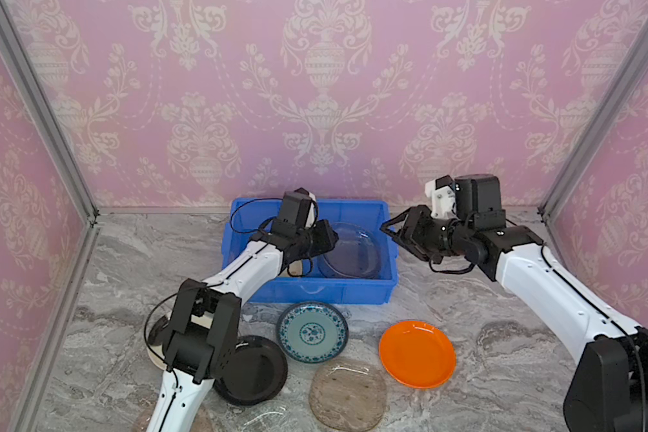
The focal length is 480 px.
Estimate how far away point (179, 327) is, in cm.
69.1
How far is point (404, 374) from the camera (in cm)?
93.0
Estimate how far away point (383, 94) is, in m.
1.018
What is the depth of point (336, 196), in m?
1.255
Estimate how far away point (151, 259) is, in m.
1.145
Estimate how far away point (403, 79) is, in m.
0.994
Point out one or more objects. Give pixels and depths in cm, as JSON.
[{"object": "black round plate", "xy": [243, 369], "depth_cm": 93.7}]
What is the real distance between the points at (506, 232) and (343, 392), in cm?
44.1
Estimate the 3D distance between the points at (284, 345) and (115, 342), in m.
0.354
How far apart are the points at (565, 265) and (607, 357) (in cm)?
79.7
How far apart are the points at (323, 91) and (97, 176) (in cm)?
60.3
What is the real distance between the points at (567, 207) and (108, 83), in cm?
112.7
